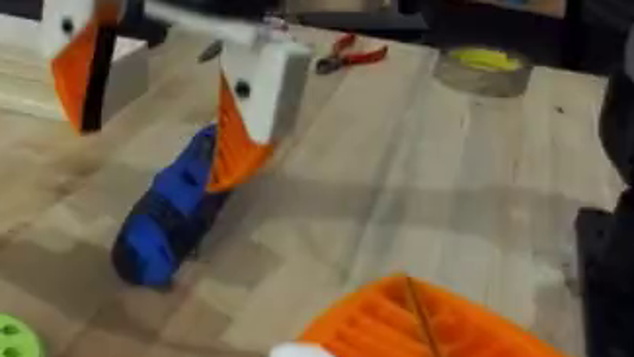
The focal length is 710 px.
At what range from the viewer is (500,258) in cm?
53.7

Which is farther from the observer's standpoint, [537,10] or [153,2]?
[537,10]

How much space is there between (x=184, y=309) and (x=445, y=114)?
0.432 meters

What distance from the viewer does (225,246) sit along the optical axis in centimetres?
50.2

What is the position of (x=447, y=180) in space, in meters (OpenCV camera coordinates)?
(0.112, 0.003, 0.638)

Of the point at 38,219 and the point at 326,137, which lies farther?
the point at 326,137

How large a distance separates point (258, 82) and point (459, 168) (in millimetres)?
320

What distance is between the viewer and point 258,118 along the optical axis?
1.296 feet

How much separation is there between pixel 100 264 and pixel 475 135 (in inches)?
16.33

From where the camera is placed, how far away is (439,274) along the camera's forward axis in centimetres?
50.8

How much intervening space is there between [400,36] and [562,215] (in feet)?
2.151

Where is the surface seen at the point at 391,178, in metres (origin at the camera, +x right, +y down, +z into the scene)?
(0.063, 0.001, 0.628)

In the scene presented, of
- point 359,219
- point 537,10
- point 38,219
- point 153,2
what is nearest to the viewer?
point 153,2

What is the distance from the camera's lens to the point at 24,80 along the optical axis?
666mm

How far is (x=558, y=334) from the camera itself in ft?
1.523

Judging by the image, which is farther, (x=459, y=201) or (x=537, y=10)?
(x=537, y=10)

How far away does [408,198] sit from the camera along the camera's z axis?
0.603 m

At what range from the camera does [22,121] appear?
2.104 ft

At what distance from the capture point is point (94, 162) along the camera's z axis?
589 mm

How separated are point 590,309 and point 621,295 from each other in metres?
0.027

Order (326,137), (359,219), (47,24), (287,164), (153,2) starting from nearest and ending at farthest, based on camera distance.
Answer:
(153,2) → (47,24) → (359,219) → (287,164) → (326,137)

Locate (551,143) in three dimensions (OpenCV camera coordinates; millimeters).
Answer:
(228, -33, 739)

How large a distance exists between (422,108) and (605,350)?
391 mm
